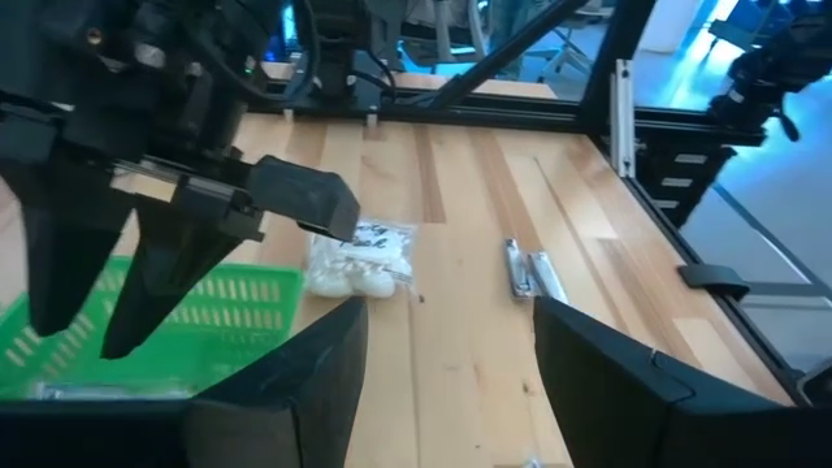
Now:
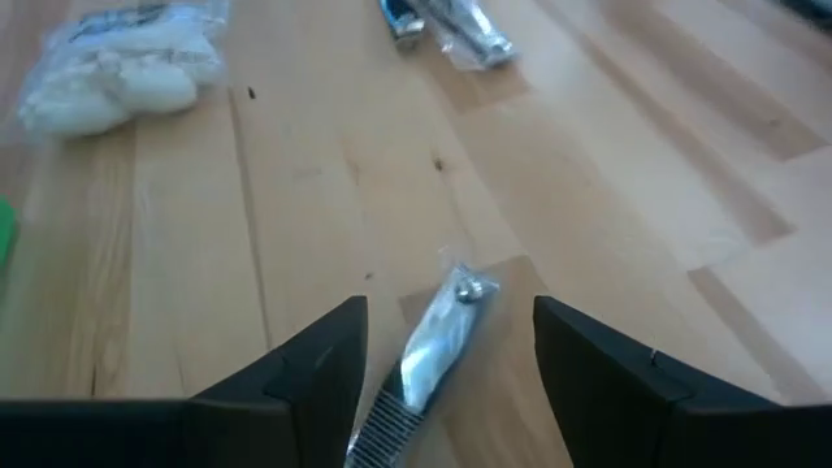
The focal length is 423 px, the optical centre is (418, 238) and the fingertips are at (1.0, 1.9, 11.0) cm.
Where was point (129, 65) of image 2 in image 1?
[366, 269]
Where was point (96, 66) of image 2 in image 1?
[351, 266]
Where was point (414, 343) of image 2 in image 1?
out of view
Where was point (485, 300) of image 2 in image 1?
out of view
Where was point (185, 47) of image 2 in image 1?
[396, 264]
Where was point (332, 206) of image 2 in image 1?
[462, 394]
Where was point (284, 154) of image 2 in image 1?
[437, 349]
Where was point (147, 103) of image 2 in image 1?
[366, 290]
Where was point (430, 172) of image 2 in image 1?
[520, 392]
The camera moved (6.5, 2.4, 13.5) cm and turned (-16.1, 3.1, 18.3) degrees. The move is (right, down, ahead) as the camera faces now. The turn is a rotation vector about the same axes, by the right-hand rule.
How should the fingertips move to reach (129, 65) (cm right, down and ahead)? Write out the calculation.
Same point in image 1: (366, 269)
Lens distortion: small
Corrected for the turn = (366, 269) rotated by (16.1, -3.1, -18.3) degrees = (335, 170)
Disparity in x = 335 − 129 = 206 px
Pixels from centre = 335 − 418 = -83 px
Depth = (focal length × move right − pixels from centre × move ahead) ÷ disparity = (423 × 6.5 − (-83) × 13.5) ÷ 206 = (2749.5 − (-1120.5)) ÷ 206 = 3870 ÷ 206 = 18.8 cm
Right of the camera ≈ -13.1 cm
Down from the camera ≈ -7.8 cm
Offset = (right, down, depth) − fingertips = (-13.1, -7.8, 18.8) − (1.0, 1.9, 11.0) = (-14.1, -9.7, 7.8) cm
Between the fingers? no
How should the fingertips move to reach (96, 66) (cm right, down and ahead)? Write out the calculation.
Same point in image 1: (351, 266)
Lens distortion: small
Corrected for the turn = (351, 266) rotated by (16.1, -3.1, -18.3) degrees = (320, 172)
Disparity in x = 320 − 96 = 224 px
Pixels from centre = 320 − 418 = -98 px
Depth = (focal length × move right − pixels from centre × move ahead) ÷ disparity = (423 × 6.5 − (-98) × 13.5) ÷ 224 = (2749.5 − (-1323)) ÷ 224 = 4072.5 ÷ 224 = 18.2 cm
Right of the camera ≈ -14.1 cm
Down from the camera ≈ -7.5 cm
Offset = (right, down, depth) − fingertips = (-14.1, -7.5, 18.2) − (1.0, 1.9, 11.0) = (-15.1, -9.4, 7.2) cm
Between the fingers? no
